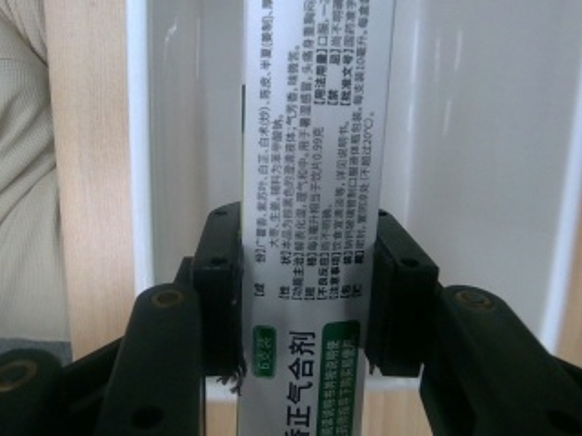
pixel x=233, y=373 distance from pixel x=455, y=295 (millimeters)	47
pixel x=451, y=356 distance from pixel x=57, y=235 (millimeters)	309
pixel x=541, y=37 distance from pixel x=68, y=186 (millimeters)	344
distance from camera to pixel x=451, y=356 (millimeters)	68
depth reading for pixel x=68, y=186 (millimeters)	252
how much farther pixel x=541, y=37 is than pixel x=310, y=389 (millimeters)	205
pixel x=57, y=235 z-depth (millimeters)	295
